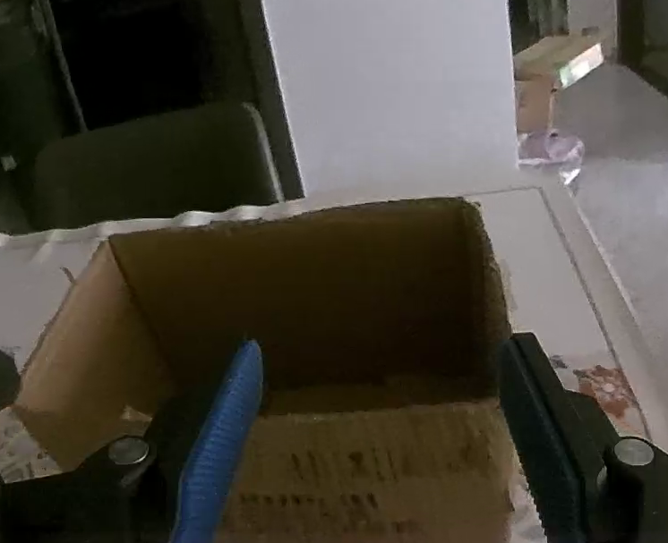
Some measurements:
Operator: Determine the distance from pixel 369,126 to pixel 340,217. (Unit: cm)
Robot: 114.2 cm.
Operator: Determine the distance from the box seen at 318,350 to pixel 233,519. (Unit: cm)
Robot: 14.4 cm.
Operator: Determine the distance from pixel 179,328 to pixel 101,507. (Unit: cm)
Robot: 31.7 cm.
